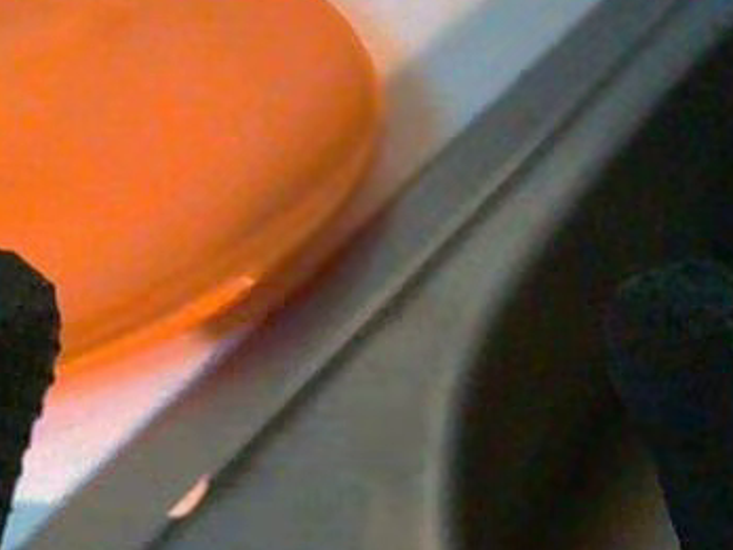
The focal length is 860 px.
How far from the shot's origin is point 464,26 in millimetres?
267

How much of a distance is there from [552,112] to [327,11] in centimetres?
7.3

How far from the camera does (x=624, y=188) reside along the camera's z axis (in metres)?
0.231

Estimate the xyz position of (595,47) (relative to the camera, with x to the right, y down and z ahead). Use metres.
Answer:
(0.066, -0.067, 0.249)

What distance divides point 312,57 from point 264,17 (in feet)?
0.089

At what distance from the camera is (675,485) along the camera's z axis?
0.303 feet

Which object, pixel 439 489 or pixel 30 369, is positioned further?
pixel 439 489

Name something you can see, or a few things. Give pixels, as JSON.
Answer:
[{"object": "counter plate", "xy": [34, 121]}]

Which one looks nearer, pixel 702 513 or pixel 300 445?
pixel 702 513

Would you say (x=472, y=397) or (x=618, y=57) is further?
(x=618, y=57)

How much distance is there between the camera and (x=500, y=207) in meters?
0.206

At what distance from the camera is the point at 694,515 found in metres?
0.089

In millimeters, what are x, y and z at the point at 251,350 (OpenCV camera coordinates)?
(-25, 16, 181)

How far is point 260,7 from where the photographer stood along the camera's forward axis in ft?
0.831

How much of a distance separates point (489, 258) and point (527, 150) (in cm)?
3.9

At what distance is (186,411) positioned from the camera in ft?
0.561

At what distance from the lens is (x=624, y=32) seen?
0.253 metres

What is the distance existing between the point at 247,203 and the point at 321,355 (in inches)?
1.85
